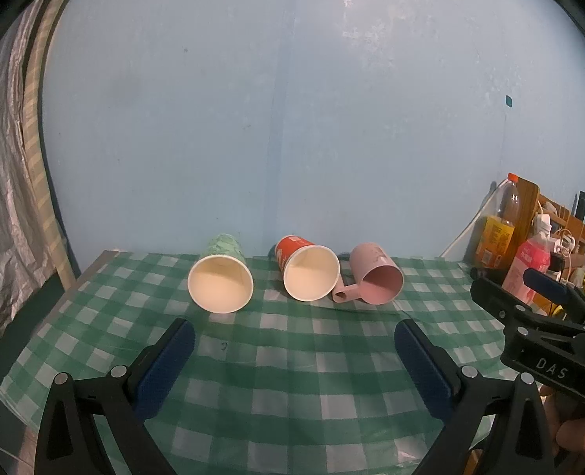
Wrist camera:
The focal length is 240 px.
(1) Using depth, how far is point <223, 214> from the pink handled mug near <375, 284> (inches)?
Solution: 12
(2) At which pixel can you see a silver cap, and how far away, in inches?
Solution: Silver cap not found
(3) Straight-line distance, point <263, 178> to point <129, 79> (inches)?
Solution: 13
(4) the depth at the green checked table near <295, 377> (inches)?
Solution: 9
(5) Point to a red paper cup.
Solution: <308, 271>
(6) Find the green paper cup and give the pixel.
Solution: <221, 273>
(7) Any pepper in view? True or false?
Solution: False
